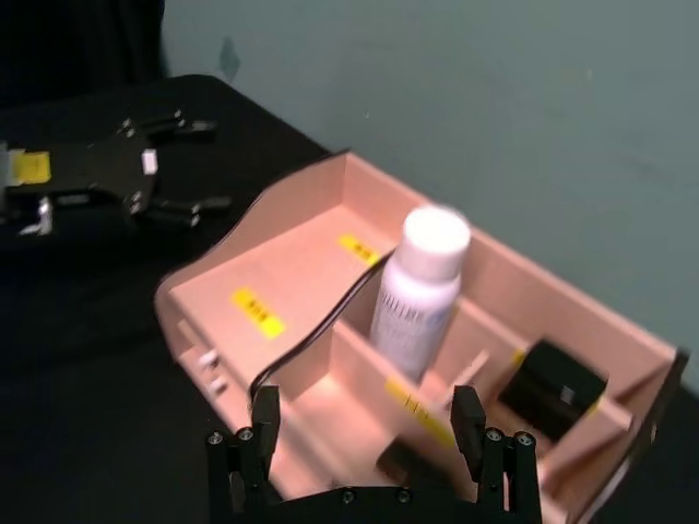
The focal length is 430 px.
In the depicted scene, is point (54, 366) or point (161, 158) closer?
point (54, 366)

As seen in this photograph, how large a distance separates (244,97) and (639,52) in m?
0.593

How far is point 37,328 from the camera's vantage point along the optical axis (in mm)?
371

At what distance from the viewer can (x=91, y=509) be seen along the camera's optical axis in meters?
0.277

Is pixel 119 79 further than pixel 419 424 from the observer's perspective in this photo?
Yes

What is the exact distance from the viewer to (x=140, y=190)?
1.040 feet

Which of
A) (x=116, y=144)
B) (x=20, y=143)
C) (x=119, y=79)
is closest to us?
(x=116, y=144)

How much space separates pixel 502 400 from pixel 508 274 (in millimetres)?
94

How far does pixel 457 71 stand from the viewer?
441 mm

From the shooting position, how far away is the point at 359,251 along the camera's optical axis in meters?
0.358

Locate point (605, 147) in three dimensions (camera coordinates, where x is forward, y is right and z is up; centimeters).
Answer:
(36.8, 22.3, 9.9)

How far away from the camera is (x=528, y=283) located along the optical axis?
0.946 ft

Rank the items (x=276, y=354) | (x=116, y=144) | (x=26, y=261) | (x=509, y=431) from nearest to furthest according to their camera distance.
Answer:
(x=509, y=431) < (x=276, y=354) < (x=116, y=144) < (x=26, y=261)

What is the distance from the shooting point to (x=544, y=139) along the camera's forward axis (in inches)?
15.88

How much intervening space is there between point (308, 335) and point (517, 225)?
0.298 meters

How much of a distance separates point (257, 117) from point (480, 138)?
39.0 cm

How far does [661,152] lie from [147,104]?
0.698 meters

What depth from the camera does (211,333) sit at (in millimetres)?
286

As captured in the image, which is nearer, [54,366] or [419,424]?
[419,424]

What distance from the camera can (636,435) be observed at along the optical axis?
202mm

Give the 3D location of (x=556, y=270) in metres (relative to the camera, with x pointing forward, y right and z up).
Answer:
(0.451, 0.221, -0.008)

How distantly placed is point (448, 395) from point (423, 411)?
0.065 feet

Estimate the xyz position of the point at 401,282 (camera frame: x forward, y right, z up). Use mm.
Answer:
(228, 29, -10)
